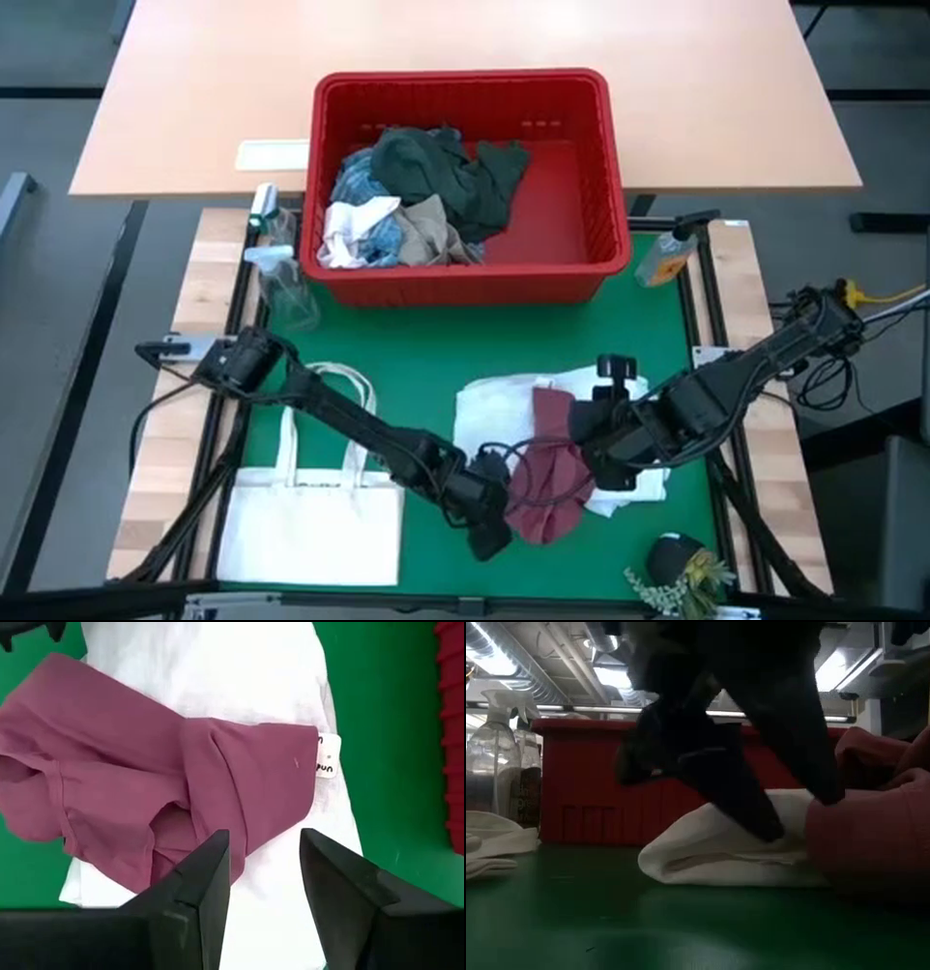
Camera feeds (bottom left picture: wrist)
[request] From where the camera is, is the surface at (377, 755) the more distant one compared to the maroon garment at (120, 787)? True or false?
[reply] true
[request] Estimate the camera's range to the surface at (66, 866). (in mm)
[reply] approximately 277 mm
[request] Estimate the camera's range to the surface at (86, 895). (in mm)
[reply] approximately 239 mm
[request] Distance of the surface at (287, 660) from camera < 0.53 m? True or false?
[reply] true
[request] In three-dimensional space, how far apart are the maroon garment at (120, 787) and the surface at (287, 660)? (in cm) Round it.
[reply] approximately 16 cm
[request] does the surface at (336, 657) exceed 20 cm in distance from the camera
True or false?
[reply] true
